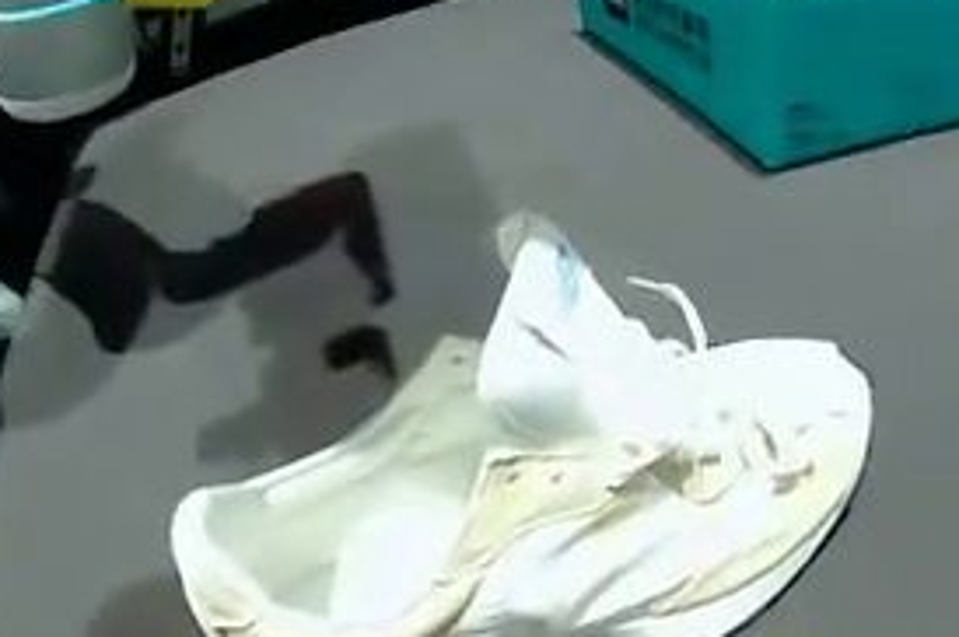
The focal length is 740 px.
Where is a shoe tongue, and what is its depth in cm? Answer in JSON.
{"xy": [561, 355], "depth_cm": 21.2}
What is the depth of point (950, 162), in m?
0.473
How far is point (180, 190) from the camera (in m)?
0.661
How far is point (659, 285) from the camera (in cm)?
43.5
